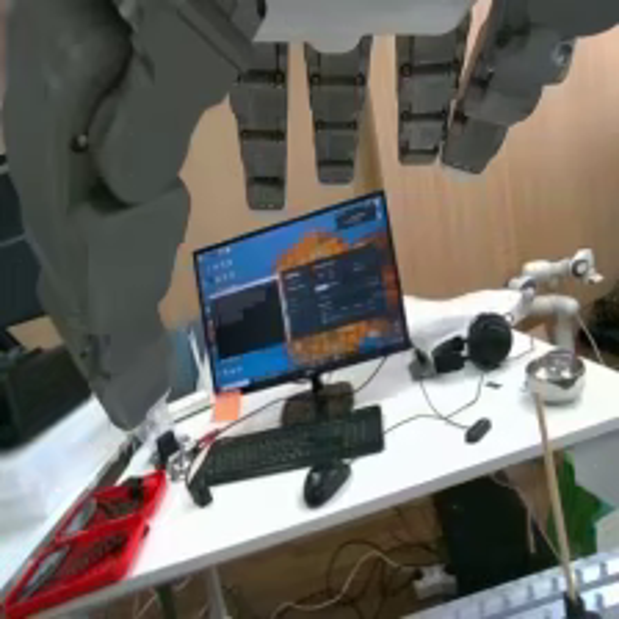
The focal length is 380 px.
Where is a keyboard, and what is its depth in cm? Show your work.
Pixel: (302, 446)
Edge pixels: (201, 468), (382, 427)
Size in the image = sqrt((382 - 201)^2 + (468 - 427)^2) = 186 px
Actual size: about 42.9 cm
Depth = focal length * actual size / size in the image = 380 * 42.9 / 186 = 87.6 cm
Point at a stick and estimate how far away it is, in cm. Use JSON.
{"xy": [551, 473], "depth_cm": 28.7}
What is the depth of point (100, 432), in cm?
115.3
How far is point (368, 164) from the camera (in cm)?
252.1
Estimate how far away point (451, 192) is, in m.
2.477
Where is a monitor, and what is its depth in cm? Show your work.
Pixel: (316, 294)
Edge pixels: (201, 317), (396, 274)
Size in the image = sqrt((396 - 201)^2 + (317 - 274)^2) = 200 px
Actual size: about 53.9 cm
Depth = focal length * actual size / size in the image = 380 * 53.9 / 200 = 102.4 cm
